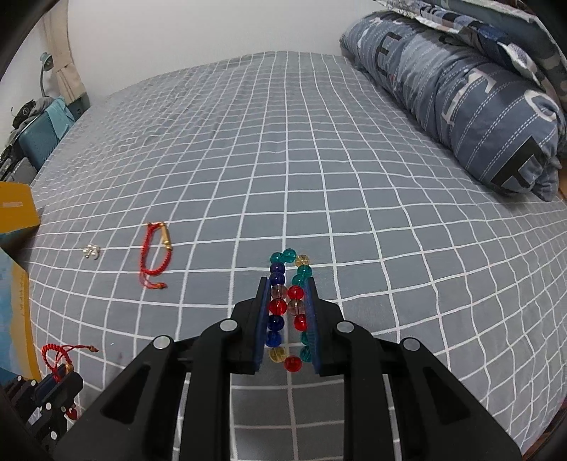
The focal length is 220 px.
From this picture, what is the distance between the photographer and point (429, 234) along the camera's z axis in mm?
216

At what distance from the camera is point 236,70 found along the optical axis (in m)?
0.647

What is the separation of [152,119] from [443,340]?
79.6 centimetres

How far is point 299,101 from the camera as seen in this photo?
1.612 feet

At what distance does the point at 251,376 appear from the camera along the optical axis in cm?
14.5

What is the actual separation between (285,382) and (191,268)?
5.52 inches

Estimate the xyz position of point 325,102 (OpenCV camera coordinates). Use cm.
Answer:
(9.3, -33.1, 48.8)

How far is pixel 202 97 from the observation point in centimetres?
55.4

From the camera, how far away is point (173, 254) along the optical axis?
0.707 ft

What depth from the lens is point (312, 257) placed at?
8.34 inches

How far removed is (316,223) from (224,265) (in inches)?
4.22

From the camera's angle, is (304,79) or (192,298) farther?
(304,79)

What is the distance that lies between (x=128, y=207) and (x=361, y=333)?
0.351 m

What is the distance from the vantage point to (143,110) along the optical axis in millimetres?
562

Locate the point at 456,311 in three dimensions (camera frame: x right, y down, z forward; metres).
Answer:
(0.167, 0.080, 0.160)

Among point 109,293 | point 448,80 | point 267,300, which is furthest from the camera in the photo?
point 448,80

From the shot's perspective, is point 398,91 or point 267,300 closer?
point 267,300
